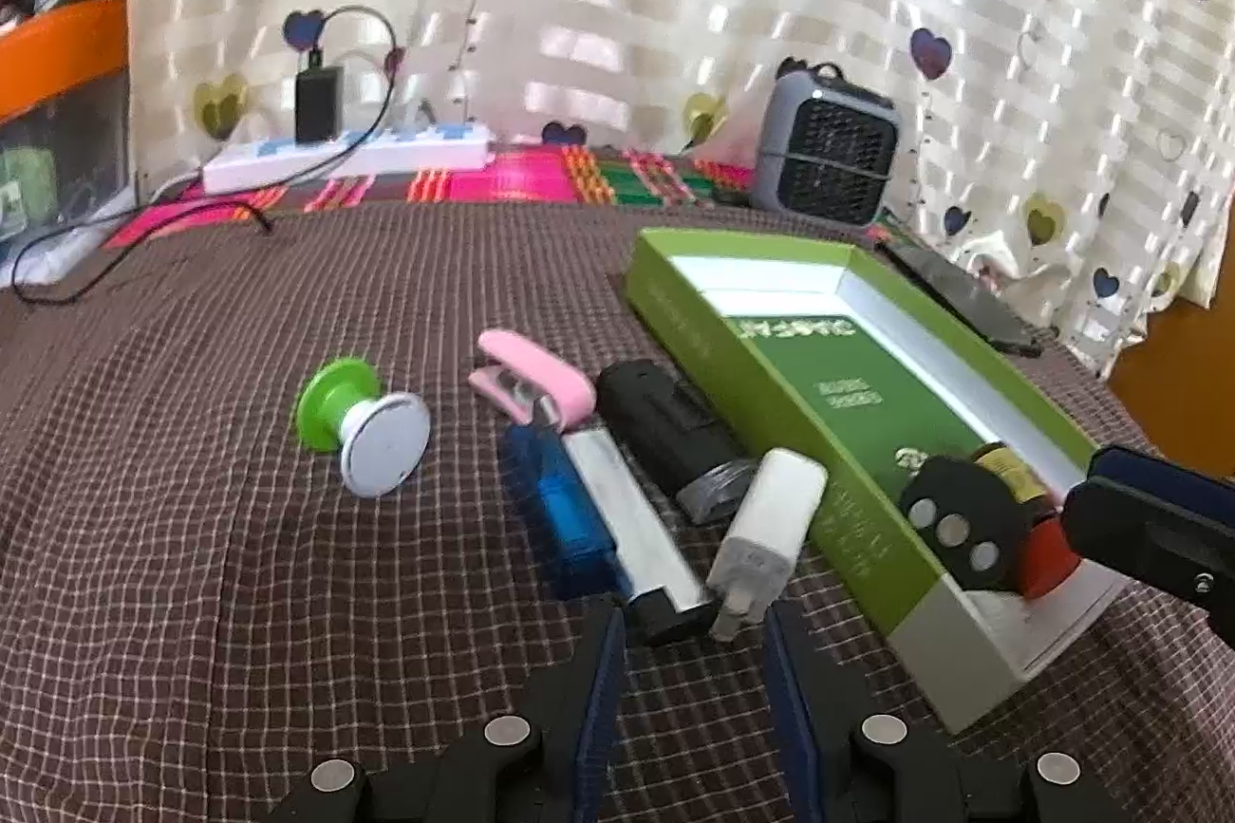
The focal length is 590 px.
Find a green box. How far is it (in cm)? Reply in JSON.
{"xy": [971, 646], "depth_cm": 13.6}
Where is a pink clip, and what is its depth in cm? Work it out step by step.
Location: (528, 382)
Edge pixels: (511, 417), (549, 351)
Size in the image = √((549 − 511)² + (417 − 351)²) = 76 px
True size ≈ 2.6 cm
Distance from the camera = focal length × true size ÷ size in the image = 590 × 2.6 ÷ 76 = 20.2 cm
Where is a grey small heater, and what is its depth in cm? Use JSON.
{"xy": [829, 137], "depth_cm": 39.6}
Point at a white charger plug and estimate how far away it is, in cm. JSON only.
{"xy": [760, 549], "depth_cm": 14.6}
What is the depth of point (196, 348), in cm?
18.9
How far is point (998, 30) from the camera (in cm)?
46.3
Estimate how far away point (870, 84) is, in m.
0.533
